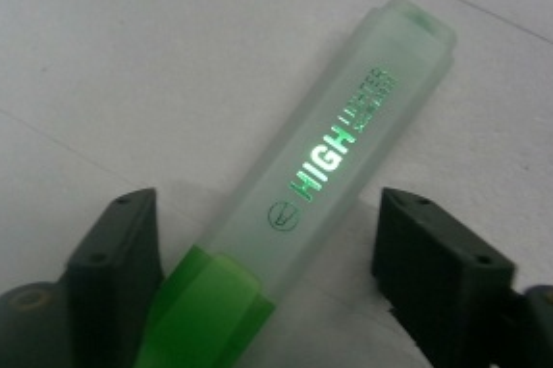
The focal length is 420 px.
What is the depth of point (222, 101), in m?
0.12
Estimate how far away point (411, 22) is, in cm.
10.7
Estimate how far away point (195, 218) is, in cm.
11.1
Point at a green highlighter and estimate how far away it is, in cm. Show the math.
Pixel: (236, 274)
Edge pixels: (239, 188), (319, 246)
Size in the image = sqrt((319 - 239)^2 + (246 - 188)^2) = 99 px
Actual size: about 2.4 cm
Depth = focal length * actual size / size in the image = 420 * 2.4 / 99 = 10.2 cm
